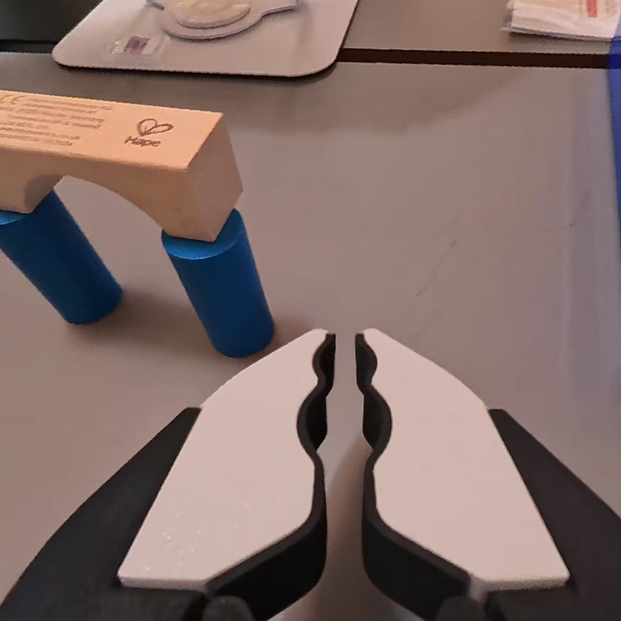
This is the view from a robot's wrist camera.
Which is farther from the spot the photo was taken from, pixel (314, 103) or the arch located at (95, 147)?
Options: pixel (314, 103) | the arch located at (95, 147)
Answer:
pixel (314, 103)
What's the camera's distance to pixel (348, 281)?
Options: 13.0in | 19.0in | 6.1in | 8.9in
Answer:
8.9in
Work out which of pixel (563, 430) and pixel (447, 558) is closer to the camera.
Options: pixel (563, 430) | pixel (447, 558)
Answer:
pixel (447, 558)
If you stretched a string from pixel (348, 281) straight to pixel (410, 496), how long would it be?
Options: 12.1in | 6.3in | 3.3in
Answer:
6.3in
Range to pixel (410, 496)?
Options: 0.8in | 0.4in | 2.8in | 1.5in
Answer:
2.8in
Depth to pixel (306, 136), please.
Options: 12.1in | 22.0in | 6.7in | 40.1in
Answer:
12.1in
